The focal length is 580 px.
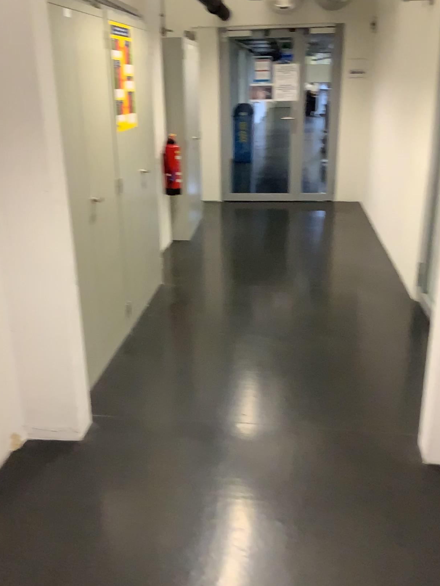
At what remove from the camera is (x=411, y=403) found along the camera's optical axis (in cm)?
289

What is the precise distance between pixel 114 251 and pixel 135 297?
1.98 feet

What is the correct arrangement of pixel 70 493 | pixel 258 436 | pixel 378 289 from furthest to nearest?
pixel 378 289 → pixel 258 436 → pixel 70 493

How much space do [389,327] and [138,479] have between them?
6.67 ft

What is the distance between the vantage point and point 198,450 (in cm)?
257

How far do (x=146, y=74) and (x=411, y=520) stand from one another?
3293 millimetres

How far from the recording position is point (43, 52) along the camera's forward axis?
211cm

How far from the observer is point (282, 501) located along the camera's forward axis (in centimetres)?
226

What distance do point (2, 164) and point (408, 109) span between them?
3.22 metres

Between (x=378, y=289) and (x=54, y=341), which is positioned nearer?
(x=54, y=341)

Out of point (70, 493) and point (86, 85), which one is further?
point (86, 85)

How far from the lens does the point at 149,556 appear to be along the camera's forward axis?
204 cm

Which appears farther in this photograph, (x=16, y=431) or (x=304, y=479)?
(x=16, y=431)

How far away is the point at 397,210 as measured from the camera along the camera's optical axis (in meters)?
4.59

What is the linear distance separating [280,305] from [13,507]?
235 cm

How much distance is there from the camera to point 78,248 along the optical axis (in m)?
2.85

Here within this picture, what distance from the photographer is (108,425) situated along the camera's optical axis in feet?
9.00

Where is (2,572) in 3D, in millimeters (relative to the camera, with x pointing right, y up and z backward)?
(-739, -950, -1980)

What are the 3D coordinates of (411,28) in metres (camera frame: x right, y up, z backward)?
(1.40, 1.95, -4.23)

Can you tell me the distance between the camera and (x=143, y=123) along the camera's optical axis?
4004 millimetres

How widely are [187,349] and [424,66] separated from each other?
8.04ft

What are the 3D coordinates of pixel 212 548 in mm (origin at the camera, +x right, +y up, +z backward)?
(-28, -899, -2063)

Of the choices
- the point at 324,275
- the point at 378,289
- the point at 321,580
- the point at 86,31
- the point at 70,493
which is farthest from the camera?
the point at 324,275
